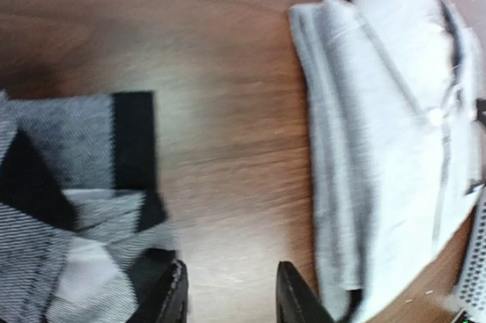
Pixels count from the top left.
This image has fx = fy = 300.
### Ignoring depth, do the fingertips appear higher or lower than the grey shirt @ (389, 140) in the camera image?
Lower.

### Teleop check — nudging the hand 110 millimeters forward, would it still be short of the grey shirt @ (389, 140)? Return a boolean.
False

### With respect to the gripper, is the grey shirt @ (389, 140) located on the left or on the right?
Right.

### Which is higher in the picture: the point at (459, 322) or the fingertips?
The fingertips.

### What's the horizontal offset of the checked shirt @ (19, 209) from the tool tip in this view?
Left: 6.2 centimeters.

